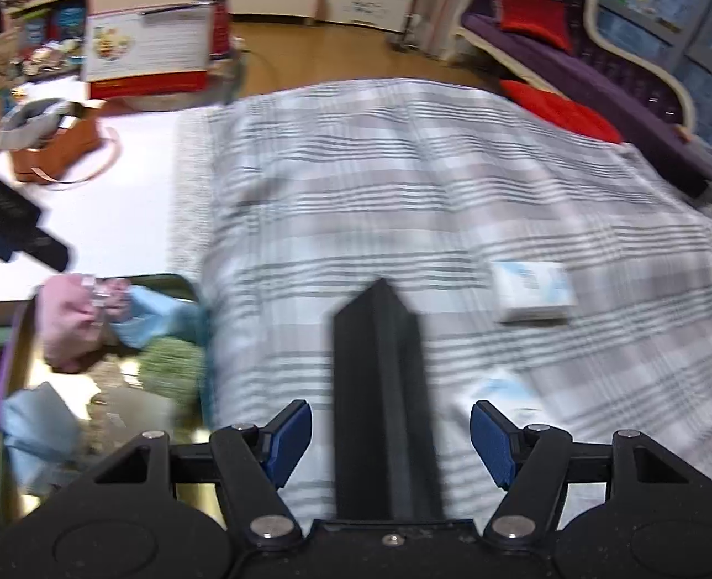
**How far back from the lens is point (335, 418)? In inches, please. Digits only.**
10.2

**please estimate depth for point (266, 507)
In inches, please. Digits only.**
2.4

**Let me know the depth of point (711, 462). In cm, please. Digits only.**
25.4

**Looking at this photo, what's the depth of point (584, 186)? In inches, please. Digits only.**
18.8

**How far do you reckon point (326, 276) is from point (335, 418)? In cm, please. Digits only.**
12.9

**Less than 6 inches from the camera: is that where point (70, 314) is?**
No

